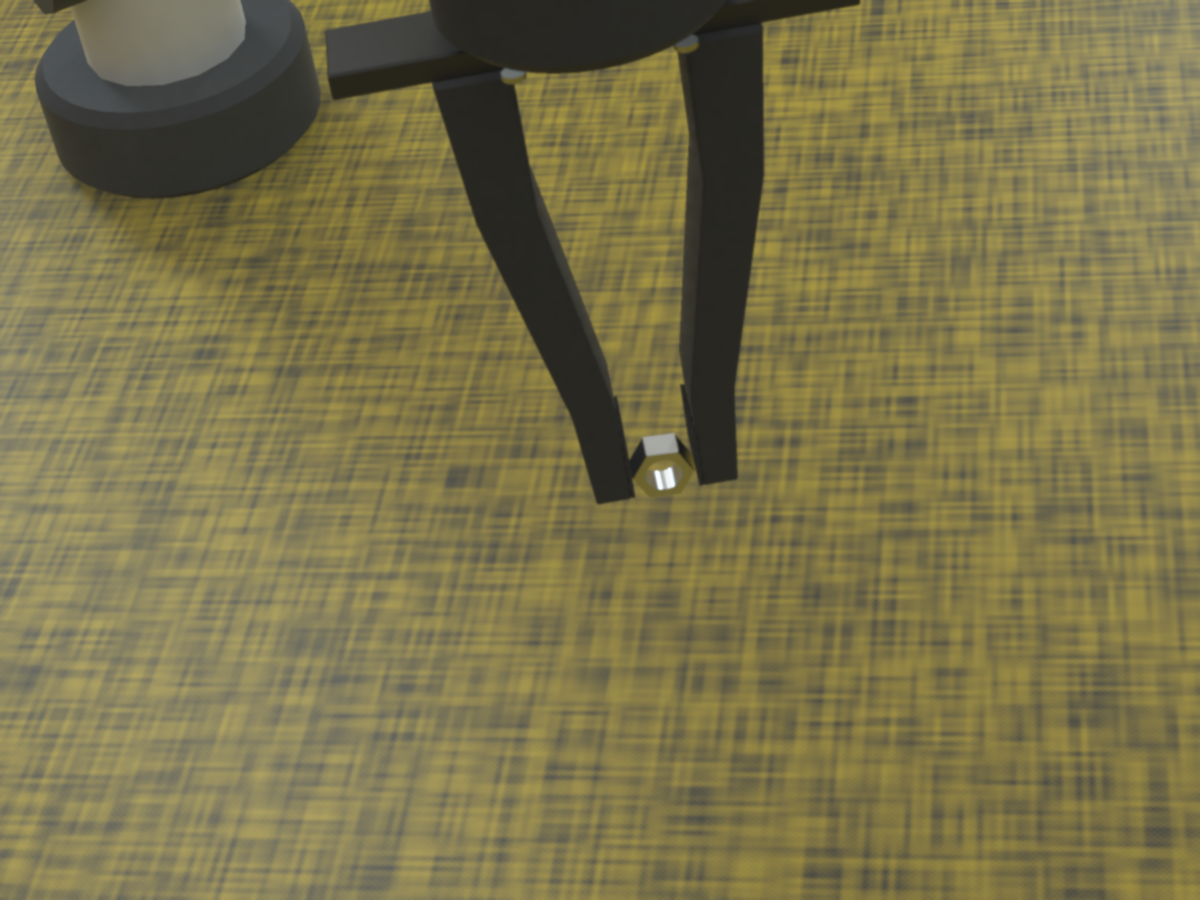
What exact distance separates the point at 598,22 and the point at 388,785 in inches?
9.21

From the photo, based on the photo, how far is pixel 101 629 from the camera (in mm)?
676

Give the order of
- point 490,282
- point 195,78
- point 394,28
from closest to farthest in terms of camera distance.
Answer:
point 394,28
point 490,282
point 195,78

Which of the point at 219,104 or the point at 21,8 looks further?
the point at 21,8

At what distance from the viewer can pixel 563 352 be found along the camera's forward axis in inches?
20.96

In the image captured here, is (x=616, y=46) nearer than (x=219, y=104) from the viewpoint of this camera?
Yes

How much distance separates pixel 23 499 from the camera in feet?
2.373

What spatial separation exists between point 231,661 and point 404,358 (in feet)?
0.427

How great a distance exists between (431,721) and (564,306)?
15.3cm

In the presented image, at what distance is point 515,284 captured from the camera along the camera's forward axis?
1.705 ft

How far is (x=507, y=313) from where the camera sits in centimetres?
76.1

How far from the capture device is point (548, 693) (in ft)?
2.085

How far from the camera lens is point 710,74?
0.492 meters

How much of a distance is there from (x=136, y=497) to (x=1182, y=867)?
1.051ft

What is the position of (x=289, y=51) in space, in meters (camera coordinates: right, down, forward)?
(-0.106, -0.136, 0.833)

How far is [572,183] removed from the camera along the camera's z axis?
31.88 inches

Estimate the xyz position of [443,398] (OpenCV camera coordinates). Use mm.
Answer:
(-47, -15, 733)
